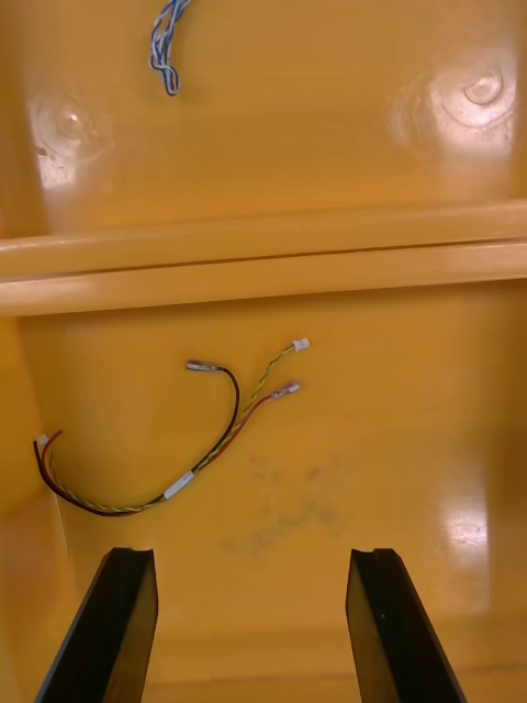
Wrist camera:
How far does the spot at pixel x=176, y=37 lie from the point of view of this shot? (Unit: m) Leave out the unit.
0.210

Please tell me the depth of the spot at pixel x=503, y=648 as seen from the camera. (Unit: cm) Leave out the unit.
29.3

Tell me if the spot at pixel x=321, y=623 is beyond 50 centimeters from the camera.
No.

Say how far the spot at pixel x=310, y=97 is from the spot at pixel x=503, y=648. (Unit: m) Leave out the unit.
0.368

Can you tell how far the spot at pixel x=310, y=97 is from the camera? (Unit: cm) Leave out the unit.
21.6

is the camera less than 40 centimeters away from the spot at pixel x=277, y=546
Yes.

